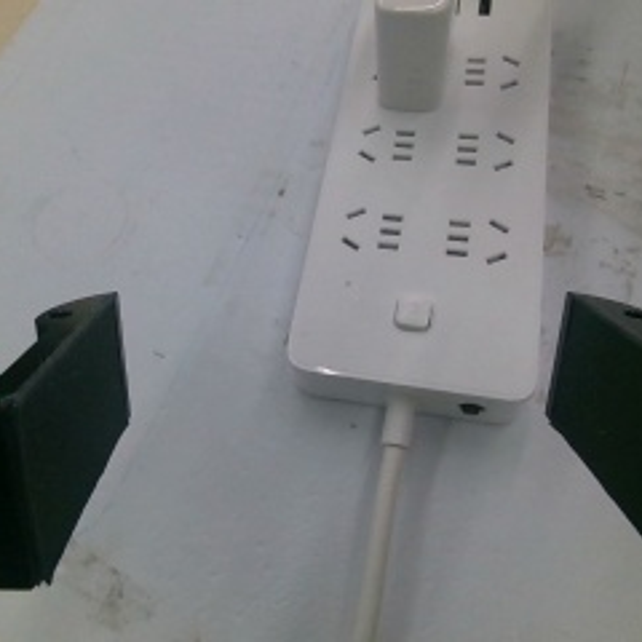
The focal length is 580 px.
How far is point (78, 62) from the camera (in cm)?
33.3
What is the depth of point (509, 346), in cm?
19.7
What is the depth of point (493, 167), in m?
0.227
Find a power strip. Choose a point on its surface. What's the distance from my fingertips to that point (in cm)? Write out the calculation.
Where the fingertips would meet: at (336, 359), depth ≈ 11.4 cm
Power strip: at (413, 327), depth ≈ 20.4 cm
Forward = object depth − fingertip depth = 20.4 − 11.4 = 9.0 cm
Right of the fingertips ≈ 3.5 cm
Down from the fingertips ≈ -0.5 cm
Distance = √(forward² + right² + down²) = √(9.0² + 3.5² + (-0.5)²) = 9.7 cm
